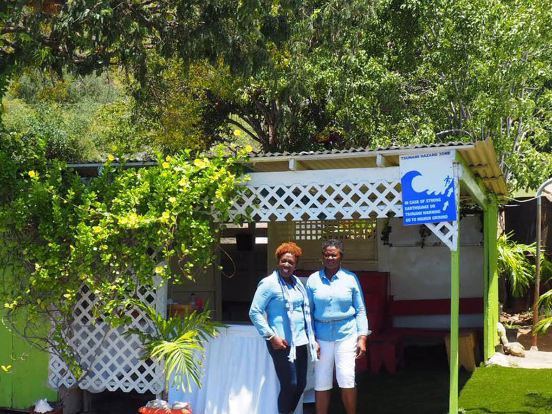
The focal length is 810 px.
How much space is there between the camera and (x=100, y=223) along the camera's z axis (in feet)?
24.7

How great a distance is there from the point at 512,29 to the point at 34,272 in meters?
9.17

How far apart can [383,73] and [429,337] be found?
5.76 meters

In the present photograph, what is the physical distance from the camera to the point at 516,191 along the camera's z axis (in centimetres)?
1551

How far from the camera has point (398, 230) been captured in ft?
38.2

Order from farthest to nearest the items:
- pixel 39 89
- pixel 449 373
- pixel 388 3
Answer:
1. pixel 39 89
2. pixel 388 3
3. pixel 449 373

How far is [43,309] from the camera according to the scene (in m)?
8.02

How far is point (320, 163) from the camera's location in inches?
340

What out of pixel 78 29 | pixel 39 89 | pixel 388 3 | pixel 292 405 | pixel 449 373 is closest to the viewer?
pixel 292 405

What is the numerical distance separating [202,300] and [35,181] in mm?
3767

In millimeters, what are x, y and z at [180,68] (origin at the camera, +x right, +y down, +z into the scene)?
(-2033, -2939, 17236)

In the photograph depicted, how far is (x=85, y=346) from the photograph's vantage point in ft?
27.1

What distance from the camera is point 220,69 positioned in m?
16.2

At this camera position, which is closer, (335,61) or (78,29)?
(78,29)

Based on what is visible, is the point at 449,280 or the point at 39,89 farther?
the point at 39,89

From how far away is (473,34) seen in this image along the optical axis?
13.7m

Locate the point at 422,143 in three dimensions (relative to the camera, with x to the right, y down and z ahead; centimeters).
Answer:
(260, -113, 1446)

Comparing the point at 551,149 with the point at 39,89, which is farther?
the point at 39,89

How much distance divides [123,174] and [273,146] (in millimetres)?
10845

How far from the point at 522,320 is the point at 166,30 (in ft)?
22.7

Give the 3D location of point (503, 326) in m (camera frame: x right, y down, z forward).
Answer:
(3.31, 1.73, 11.80)

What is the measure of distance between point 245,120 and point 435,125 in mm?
5551

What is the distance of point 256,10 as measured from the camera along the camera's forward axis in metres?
11.0
